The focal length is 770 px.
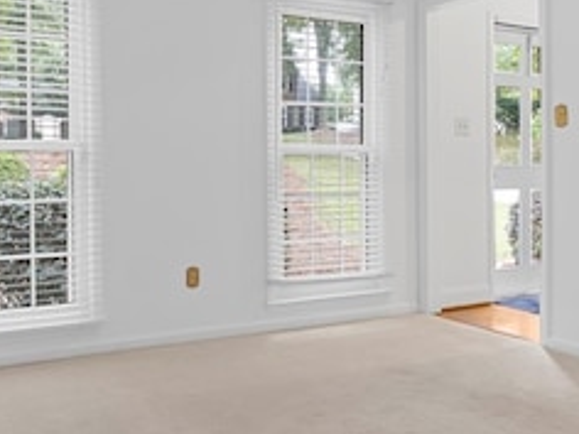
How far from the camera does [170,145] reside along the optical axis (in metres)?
4.50

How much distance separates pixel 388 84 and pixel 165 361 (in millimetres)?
2442

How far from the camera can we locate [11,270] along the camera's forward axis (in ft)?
13.4

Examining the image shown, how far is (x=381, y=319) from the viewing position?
5317mm

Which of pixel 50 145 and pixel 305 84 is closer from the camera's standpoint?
pixel 50 145

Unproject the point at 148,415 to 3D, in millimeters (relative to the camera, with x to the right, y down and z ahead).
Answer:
(-599, 827, 3312)

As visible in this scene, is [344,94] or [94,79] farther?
[344,94]

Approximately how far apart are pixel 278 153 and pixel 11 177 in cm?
166

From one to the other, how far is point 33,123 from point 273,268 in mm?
1730

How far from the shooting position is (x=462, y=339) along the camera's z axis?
4748 millimetres

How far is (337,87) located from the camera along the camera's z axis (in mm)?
5202

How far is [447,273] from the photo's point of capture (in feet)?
18.6

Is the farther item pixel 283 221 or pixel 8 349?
pixel 283 221

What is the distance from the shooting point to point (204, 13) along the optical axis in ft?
15.0

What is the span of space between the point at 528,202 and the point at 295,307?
2906mm

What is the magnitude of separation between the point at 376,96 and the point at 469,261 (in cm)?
145

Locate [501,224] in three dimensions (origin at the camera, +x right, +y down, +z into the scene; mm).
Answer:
(1850, 45, 6838)

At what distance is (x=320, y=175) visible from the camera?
513cm

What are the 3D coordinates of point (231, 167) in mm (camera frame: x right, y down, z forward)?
(-359, -312, 4724)

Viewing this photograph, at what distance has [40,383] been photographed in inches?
148

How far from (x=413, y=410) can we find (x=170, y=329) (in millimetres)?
1710
